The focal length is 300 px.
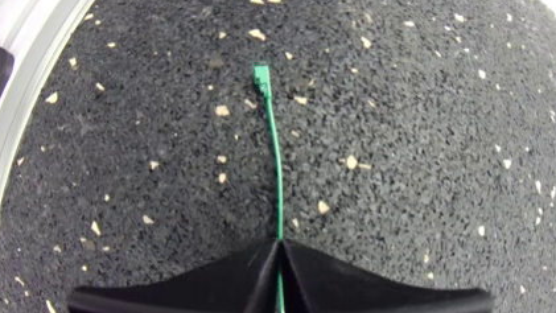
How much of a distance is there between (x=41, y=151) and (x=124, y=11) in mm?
83

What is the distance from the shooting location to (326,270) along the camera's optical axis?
6.6cm

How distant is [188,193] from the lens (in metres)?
0.117

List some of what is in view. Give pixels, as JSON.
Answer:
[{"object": "tie", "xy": [262, 79]}]

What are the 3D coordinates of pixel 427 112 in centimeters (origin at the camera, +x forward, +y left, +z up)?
(12.6, -6.9, 2.1)

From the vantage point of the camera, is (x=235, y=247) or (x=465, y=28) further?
(x=465, y=28)

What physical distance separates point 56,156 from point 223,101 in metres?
0.087

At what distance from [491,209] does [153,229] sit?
0.520 ft

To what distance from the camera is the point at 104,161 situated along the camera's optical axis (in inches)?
4.60

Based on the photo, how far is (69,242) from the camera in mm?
110

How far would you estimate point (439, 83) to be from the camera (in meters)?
0.129

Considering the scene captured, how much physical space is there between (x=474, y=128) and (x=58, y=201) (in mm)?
205

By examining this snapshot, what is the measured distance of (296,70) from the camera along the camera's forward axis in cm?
12.6

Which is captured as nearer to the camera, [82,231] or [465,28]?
[82,231]

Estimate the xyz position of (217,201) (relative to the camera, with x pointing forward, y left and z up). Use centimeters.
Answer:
(11.7, 2.4, -1.8)

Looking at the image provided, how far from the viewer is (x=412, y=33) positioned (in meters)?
0.133

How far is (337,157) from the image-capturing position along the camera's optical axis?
0.398 ft
